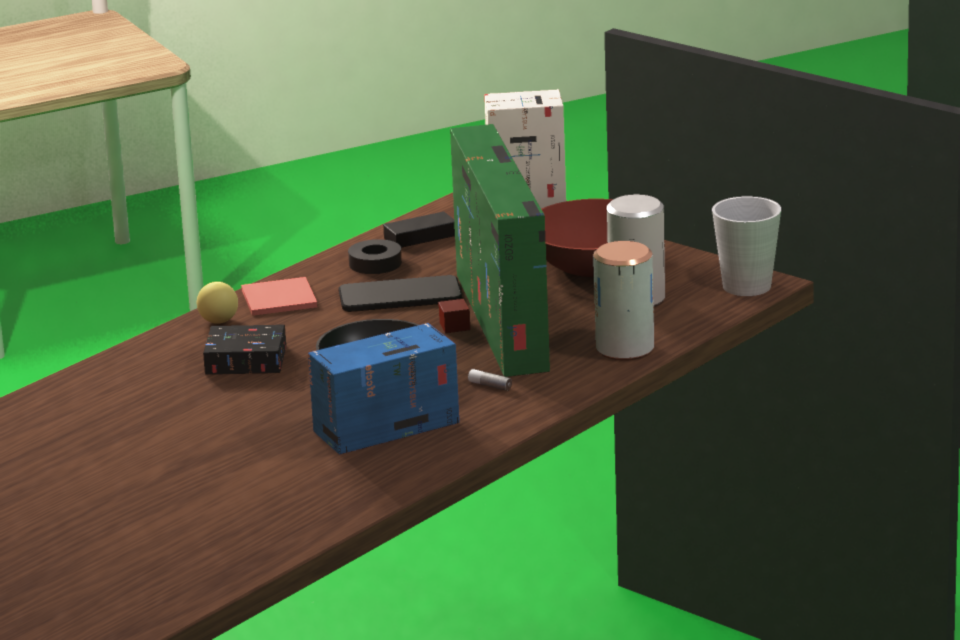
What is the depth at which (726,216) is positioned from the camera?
139.62 inches

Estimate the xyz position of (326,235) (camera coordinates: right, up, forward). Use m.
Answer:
(-0.292, 0.161, 5.694)

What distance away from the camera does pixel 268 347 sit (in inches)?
133.11

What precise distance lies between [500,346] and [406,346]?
0.177m

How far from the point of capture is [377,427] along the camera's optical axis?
3.197 meters

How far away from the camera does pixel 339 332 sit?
3.412m

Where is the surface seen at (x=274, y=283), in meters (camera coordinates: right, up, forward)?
(-0.247, 0.044, 3.601)

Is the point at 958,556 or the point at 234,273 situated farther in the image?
the point at 234,273

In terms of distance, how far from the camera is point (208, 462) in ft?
10.442

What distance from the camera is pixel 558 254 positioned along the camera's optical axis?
3.556 meters

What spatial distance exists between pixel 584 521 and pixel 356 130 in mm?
1727

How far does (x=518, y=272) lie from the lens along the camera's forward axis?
330.0 centimetres

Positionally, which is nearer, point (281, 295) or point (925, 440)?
point (281, 295)

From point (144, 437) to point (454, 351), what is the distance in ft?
1.152

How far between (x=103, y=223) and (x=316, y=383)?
2.669m

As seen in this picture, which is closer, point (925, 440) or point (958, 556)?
point (925, 440)

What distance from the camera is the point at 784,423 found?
160.36 inches

